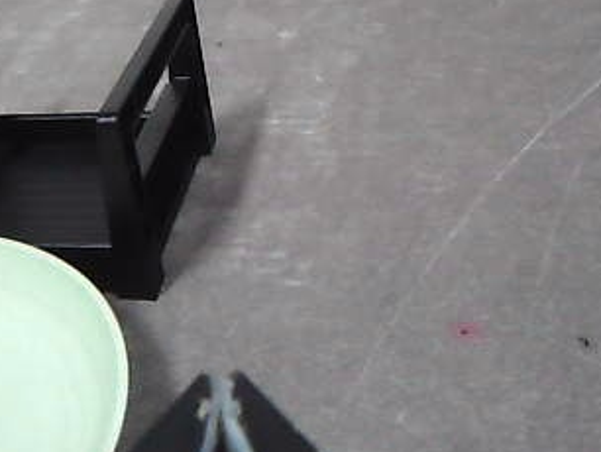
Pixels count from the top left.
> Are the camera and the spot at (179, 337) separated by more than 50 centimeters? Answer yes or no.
no
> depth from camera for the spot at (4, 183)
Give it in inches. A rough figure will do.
16
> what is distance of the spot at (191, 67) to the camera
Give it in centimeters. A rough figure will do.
39
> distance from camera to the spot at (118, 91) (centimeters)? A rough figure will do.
30
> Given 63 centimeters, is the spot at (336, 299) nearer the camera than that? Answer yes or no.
yes
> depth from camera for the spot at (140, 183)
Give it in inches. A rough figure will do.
12
